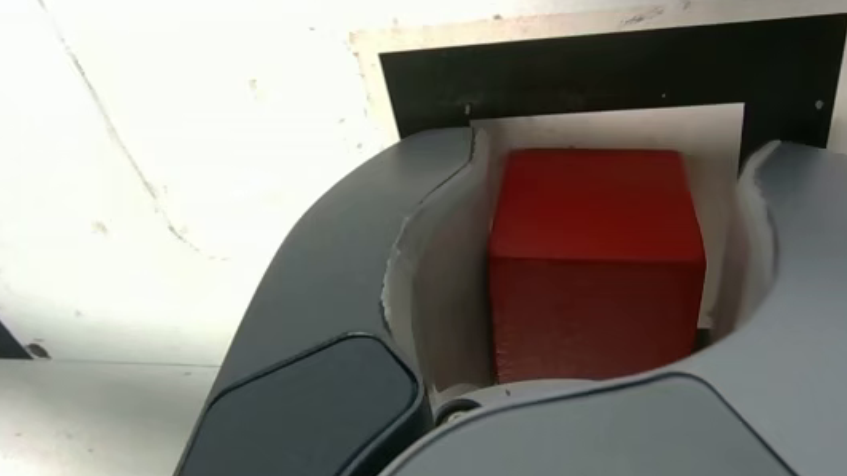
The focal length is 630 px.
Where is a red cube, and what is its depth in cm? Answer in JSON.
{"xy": [598, 259], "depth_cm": 11.4}
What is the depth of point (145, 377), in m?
0.23
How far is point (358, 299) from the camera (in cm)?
8.0
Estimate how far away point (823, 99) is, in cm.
13.1
